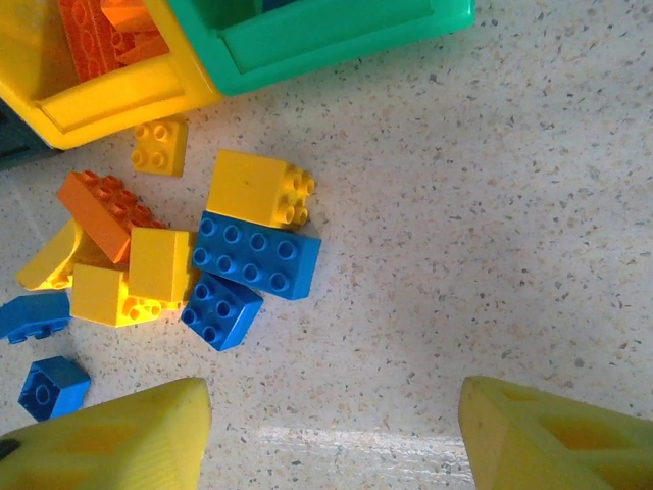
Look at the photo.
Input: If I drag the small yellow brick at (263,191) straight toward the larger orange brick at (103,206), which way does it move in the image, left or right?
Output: Left.
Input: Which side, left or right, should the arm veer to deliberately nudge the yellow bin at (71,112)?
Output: Left.
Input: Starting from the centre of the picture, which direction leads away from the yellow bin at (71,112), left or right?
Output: Right.
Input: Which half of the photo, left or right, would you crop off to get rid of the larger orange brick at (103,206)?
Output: Left.
